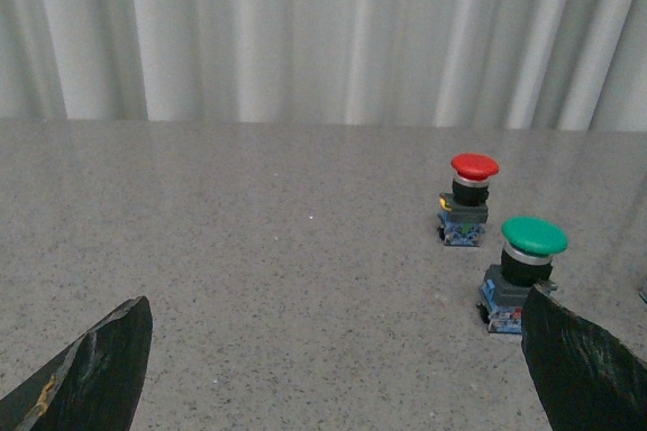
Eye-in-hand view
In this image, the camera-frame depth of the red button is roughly 36.1 cm.
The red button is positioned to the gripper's right.
